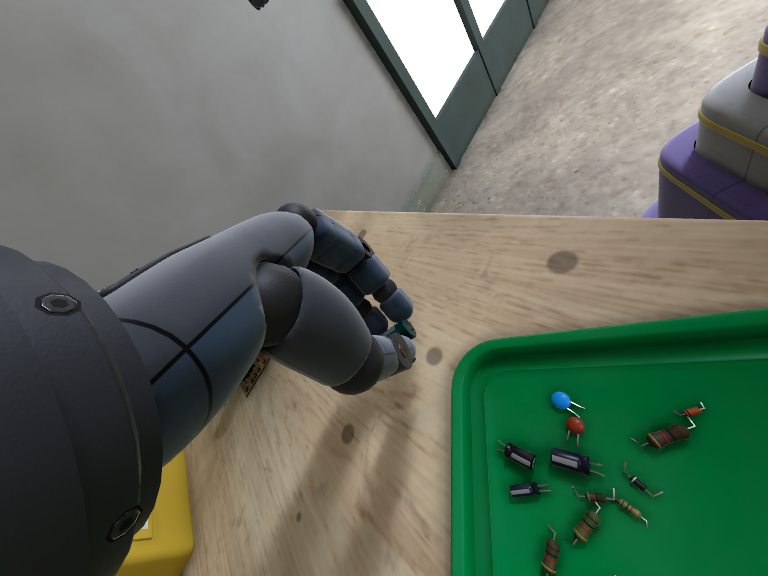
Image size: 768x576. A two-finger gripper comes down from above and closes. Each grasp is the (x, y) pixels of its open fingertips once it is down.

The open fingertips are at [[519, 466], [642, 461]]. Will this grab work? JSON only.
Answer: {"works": false, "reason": "blocked"}

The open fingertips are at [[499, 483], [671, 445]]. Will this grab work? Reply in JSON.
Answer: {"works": false, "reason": "blocked"}

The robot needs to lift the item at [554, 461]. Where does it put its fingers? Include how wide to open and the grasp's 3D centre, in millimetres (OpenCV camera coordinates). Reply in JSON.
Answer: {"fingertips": [[570, 420], [581, 508]], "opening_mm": 29, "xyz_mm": [73, 67, 105]}

